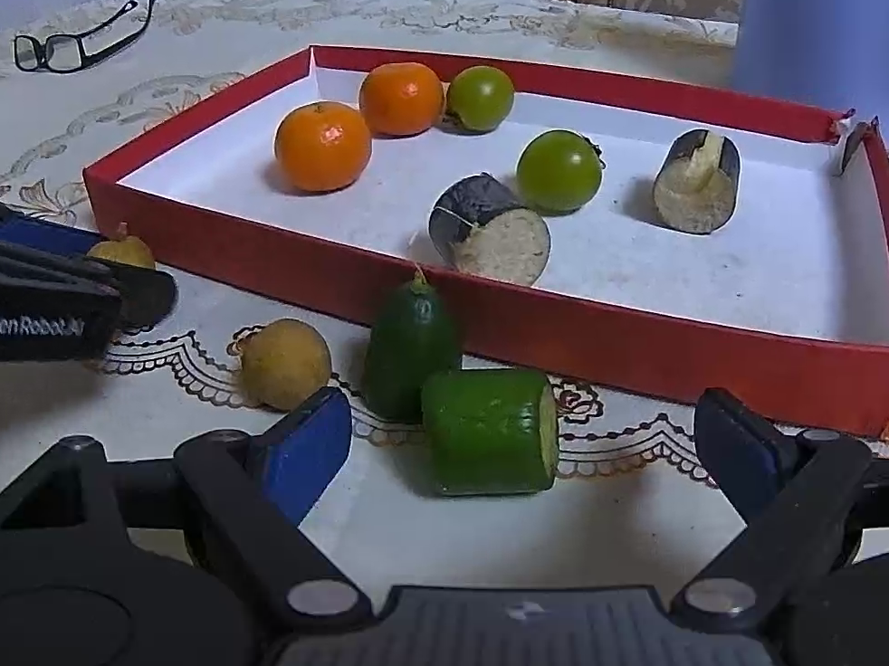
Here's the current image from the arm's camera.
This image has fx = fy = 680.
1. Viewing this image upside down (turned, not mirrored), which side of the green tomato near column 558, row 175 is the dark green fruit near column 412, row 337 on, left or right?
right
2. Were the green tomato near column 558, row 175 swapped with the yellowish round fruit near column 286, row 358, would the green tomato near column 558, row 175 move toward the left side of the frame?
yes
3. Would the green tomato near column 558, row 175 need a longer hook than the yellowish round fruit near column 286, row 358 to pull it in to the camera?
yes
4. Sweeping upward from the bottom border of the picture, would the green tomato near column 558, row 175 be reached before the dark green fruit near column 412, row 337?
no
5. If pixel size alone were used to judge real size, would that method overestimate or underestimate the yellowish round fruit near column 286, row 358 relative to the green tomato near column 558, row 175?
overestimate
